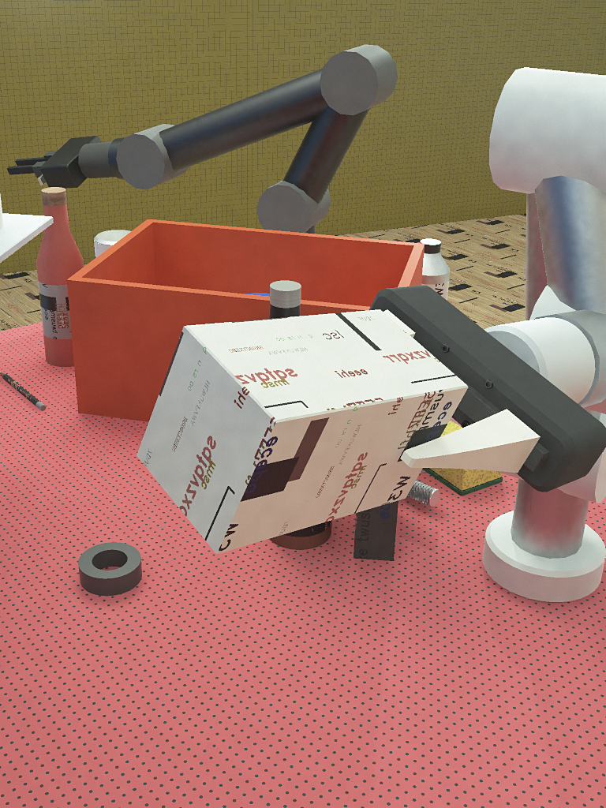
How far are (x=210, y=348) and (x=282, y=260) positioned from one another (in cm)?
91.5

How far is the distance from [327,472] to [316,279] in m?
0.896

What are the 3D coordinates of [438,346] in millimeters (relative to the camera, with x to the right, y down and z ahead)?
(77, -33, 558)

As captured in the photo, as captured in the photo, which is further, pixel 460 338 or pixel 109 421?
pixel 109 421

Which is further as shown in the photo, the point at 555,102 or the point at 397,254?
the point at 397,254

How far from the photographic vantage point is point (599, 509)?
3.357 feet

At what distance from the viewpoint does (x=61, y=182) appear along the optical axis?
1.656 meters

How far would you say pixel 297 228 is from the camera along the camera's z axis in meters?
1.536

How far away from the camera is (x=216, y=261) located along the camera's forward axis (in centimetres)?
133.1

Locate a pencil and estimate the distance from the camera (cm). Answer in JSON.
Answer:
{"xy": [24, 391], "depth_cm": 121.9}

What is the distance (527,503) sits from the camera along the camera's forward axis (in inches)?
34.35

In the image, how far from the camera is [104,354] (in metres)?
1.144

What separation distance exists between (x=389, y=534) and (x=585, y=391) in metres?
0.347

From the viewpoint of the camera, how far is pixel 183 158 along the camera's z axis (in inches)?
61.75

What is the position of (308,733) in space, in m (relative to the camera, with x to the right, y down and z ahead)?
(0.004, 0.247, 0.732)

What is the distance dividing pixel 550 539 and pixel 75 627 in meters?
0.423

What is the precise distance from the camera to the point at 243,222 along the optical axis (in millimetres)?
4133
